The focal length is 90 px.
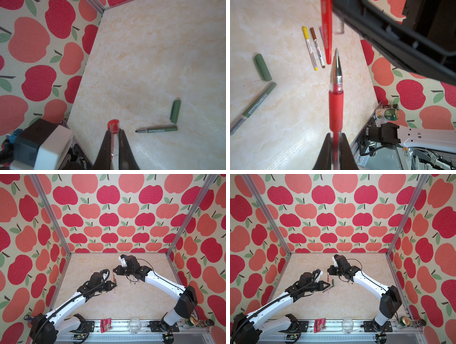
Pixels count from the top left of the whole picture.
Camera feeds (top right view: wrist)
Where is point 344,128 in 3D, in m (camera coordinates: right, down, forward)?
(0.003, 0.156, 0.374)

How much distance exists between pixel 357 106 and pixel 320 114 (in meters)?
0.225

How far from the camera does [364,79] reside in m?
0.593

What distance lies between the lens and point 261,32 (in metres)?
0.211

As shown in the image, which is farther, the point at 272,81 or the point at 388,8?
the point at 388,8

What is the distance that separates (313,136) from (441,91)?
67.8cm

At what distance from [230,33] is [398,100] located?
805 millimetres

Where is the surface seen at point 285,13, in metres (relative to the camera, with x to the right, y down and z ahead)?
(-0.172, -0.200, 0.268)

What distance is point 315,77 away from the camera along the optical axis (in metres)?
0.308

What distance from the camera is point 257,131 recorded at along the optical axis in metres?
0.177

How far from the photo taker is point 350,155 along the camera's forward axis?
68 millimetres

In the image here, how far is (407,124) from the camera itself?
68.1 cm

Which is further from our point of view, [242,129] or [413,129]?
[413,129]

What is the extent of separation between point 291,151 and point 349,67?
387mm

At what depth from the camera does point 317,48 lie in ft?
1.092

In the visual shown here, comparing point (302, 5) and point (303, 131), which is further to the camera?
point (302, 5)

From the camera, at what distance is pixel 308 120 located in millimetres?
266
